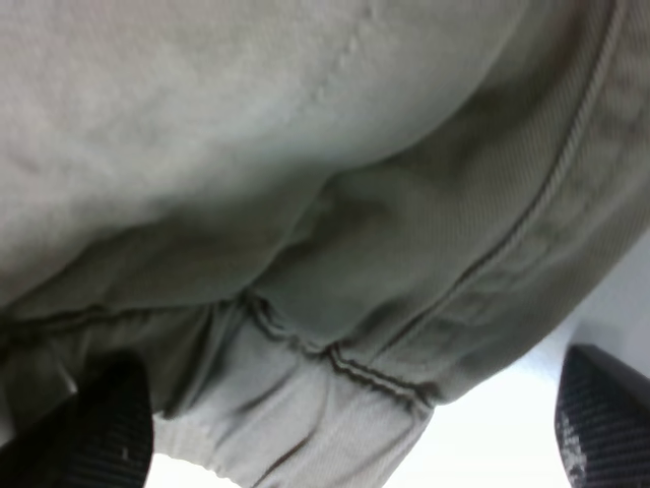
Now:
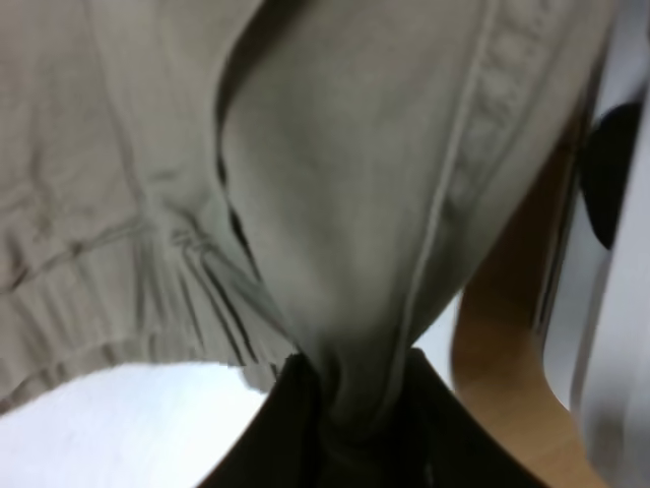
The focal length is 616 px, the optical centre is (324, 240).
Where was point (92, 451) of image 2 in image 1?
out of view
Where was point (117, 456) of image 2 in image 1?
out of view
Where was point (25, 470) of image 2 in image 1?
out of view
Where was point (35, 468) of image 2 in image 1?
out of view
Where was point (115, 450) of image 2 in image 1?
out of view
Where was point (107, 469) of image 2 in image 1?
out of view
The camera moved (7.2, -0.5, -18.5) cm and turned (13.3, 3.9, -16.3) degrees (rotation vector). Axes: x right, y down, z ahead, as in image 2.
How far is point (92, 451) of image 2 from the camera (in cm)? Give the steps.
Same point in image 1: out of view, so can't triangulate
Depth by eye ≈ 31.0 cm
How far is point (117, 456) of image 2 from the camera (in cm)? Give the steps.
Same point in image 1: out of view, so can't triangulate
Depth by eye ≈ 30.8 cm
